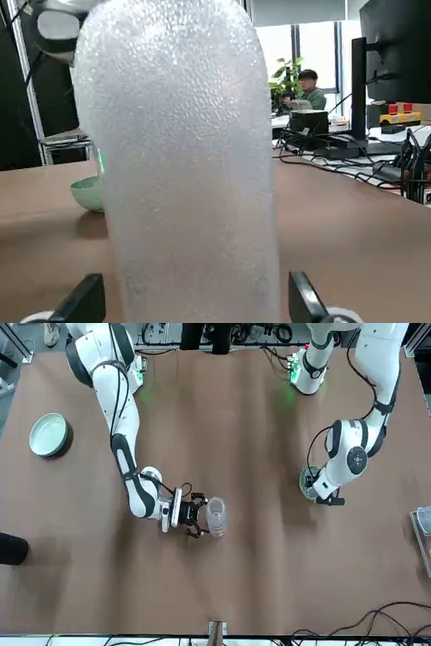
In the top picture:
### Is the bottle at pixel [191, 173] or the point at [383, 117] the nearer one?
I'd say the bottle at pixel [191, 173].

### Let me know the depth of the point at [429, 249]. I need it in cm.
About 35 cm.

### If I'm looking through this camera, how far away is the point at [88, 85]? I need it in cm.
12 cm, roughly.

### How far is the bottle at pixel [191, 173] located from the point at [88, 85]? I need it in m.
Around 0.05 m.

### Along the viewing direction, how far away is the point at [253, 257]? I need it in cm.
14 cm, roughly.

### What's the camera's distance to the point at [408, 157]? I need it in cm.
It's 56 cm away.

